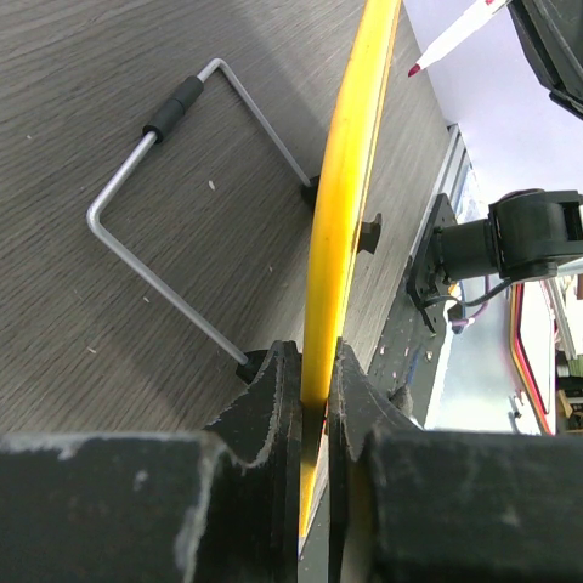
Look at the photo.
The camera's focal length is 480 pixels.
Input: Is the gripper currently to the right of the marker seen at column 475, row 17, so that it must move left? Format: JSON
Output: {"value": false}
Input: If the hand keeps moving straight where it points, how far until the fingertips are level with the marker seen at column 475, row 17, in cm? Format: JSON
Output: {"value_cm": 15.9}
